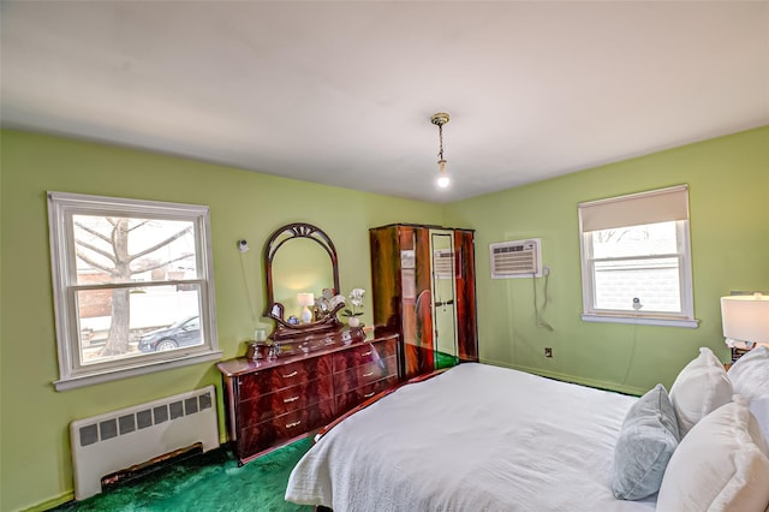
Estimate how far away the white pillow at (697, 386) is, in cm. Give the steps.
Opposite edges: (706, 347), (682, 436)
Physical span ~ 39.5 cm
Span in pixels = sqrt((706 - 682)**2 + (436 - 347)**2) = 92 px
Focal length ~ 330 px
Depth = focal length * physical span / span in pixels = 330 * 39.5 / 92 = 141.7 cm
